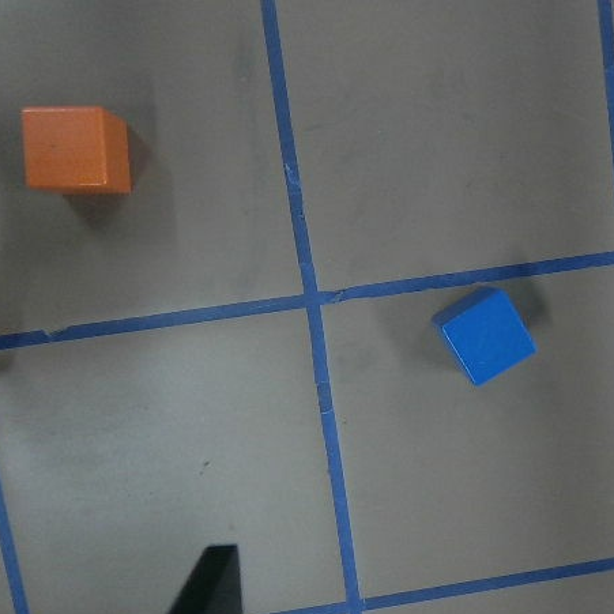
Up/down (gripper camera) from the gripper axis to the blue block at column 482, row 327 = up
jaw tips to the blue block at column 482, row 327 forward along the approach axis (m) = 0.265
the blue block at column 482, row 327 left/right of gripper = right
